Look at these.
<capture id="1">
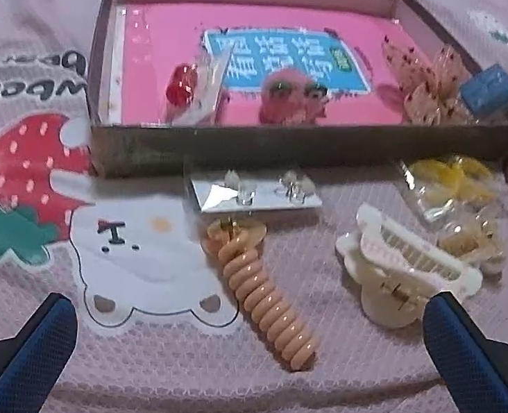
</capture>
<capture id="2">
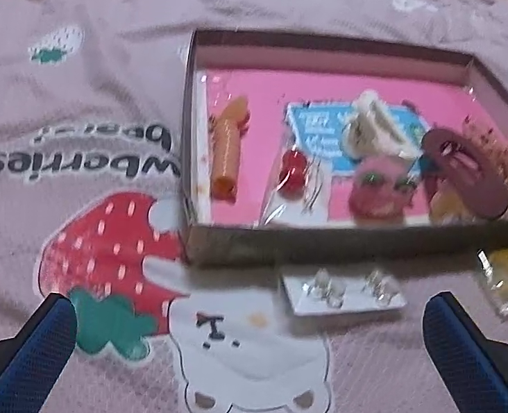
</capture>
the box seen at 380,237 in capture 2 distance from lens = 23 cm.
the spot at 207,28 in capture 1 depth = 34 cm.
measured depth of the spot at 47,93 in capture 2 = 32 cm.
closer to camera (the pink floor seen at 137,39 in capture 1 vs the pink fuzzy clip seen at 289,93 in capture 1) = The pink fuzzy clip.
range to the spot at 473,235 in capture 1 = 22 cm.
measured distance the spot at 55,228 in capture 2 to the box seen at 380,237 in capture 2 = 19 cm.
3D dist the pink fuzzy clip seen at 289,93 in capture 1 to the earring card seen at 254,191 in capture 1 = 7 cm.
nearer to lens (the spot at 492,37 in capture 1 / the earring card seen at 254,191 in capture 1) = The earring card seen at 254,191 in capture 1.
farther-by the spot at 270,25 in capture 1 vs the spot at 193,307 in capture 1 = 17 cm.
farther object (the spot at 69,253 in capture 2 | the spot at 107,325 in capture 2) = The spot at 69,253 in capture 2.
